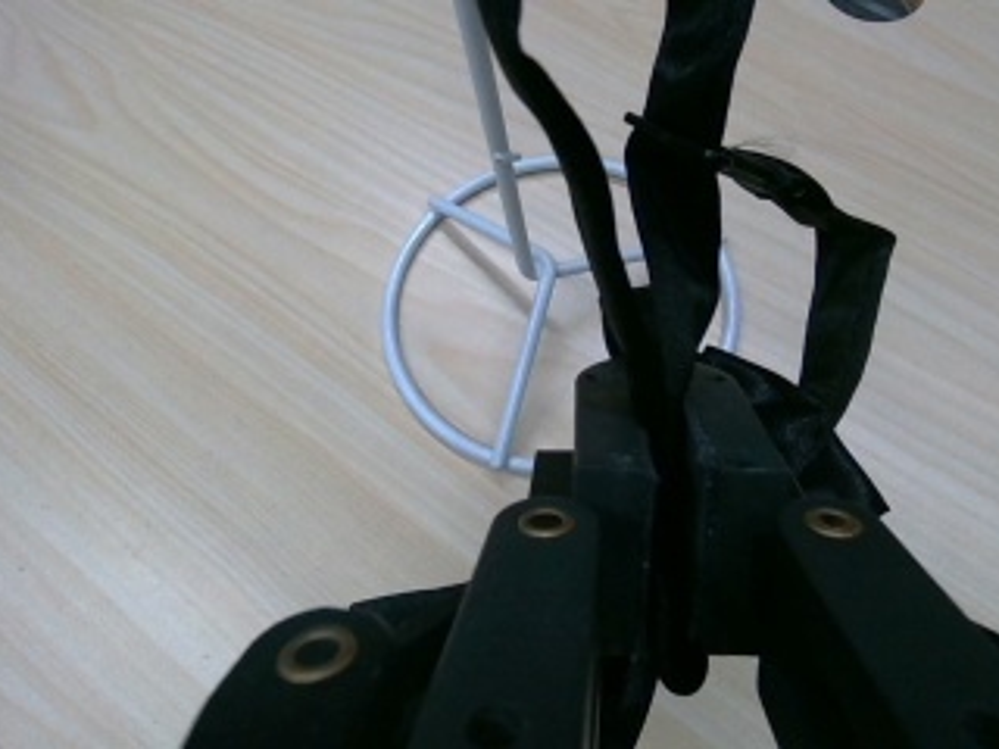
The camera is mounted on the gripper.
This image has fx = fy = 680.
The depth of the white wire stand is 0.28 m.
